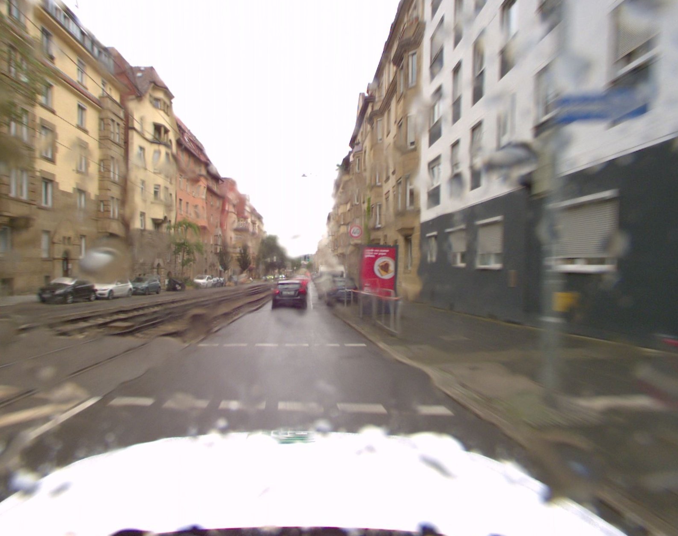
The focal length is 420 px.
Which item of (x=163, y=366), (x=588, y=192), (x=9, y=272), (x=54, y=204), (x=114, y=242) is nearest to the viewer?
(x=163, y=366)

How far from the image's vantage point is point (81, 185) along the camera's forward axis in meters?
28.7

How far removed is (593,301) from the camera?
29.9 feet

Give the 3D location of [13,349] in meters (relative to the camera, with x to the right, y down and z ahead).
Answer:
(-6.41, 1.59, 7.22)

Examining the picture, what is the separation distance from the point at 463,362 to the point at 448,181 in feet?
40.8

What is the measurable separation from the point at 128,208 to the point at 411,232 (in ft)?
94.6

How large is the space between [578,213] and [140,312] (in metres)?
14.1

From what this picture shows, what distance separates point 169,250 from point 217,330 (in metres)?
42.4

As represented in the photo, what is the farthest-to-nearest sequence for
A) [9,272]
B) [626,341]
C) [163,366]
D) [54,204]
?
[54,204]
[9,272]
[626,341]
[163,366]

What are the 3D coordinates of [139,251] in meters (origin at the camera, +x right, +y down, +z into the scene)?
(-20.53, -1.68, 39.74)

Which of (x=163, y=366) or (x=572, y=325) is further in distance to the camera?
(x=572, y=325)

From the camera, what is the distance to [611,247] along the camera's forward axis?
8681 mm

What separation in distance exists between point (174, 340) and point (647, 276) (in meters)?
9.08

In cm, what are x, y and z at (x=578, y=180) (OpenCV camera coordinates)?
(489, -180, 968)

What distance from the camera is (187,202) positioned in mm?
56912

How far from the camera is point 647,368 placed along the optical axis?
6174 mm

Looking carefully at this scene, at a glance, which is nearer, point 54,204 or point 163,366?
point 163,366

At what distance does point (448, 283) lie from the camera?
1766cm

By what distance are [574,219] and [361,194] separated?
122ft

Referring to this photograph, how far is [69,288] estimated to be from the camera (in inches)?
781

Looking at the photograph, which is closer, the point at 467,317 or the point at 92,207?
the point at 467,317

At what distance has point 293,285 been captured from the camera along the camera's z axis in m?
19.5

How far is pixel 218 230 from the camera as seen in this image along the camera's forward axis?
7442cm
